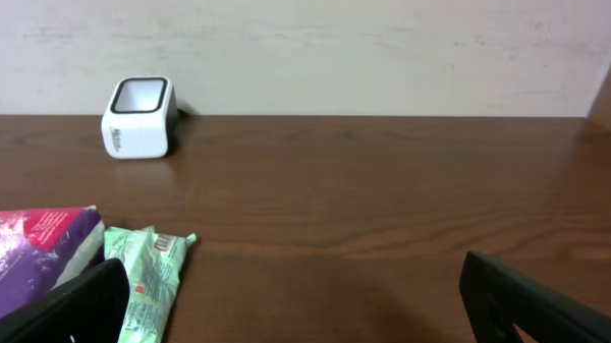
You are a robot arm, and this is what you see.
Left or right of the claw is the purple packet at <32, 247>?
Pretty sure it's left.

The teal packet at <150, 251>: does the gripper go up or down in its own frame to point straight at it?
Shift down.

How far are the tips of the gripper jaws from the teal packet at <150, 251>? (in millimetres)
Roughly 223 mm.

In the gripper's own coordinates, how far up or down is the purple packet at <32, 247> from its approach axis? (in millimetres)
It's 89 mm down.

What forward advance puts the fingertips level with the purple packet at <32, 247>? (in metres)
Around 0.127 m to go.

